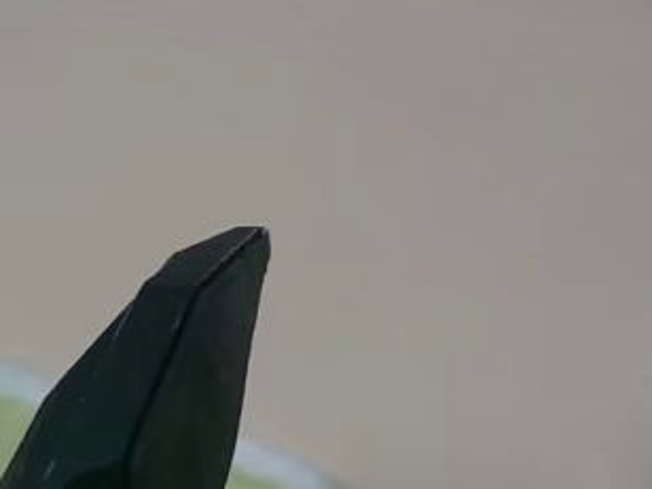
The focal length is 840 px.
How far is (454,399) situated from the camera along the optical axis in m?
0.244

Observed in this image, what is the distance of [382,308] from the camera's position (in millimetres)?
270

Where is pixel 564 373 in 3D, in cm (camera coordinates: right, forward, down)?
(7.2, 25.0, 3.9)

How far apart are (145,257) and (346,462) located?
0.101 metres

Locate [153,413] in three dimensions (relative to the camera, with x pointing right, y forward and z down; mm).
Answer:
(-17, 84, 16)

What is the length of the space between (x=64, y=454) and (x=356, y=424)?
0.166 m

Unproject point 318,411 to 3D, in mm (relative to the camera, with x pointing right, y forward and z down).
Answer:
(-2, 242, 47)

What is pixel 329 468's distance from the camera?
0.229m

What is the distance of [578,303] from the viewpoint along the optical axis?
10.60 inches

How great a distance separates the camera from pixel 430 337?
261 millimetres

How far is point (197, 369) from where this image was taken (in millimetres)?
97

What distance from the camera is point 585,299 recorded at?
271mm

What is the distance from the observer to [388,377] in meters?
0.250

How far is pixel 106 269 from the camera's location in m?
0.282
